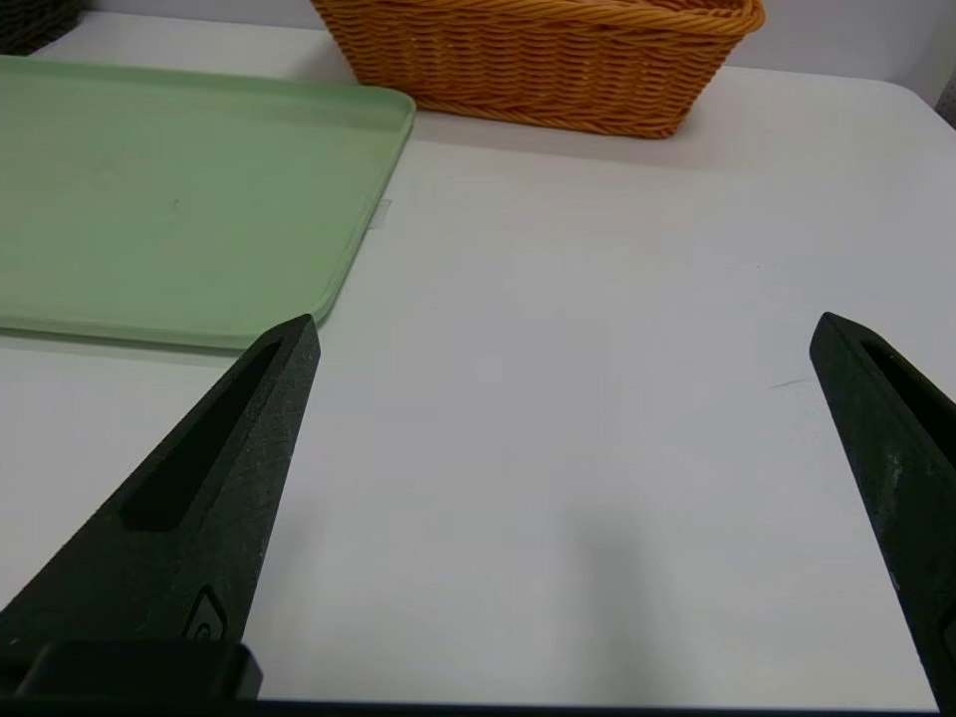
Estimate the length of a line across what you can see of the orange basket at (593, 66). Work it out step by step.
True size ~ 23.9 cm
Opposite edges: (352, 68), (718, 68)
Apparent size = 718 - 352 = 366 px
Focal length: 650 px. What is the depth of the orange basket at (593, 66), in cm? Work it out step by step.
Depth = focal length * true size / apparent size = 650 * 23.9 / 366 = 42.4 cm
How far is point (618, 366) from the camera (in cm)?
27.0
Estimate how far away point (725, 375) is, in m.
0.27
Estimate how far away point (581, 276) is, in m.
0.32
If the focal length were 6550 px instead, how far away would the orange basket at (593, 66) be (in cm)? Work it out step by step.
Depth = focal length * true size / apparent size = 6550 * 23.9 / 366 = 427.7 cm
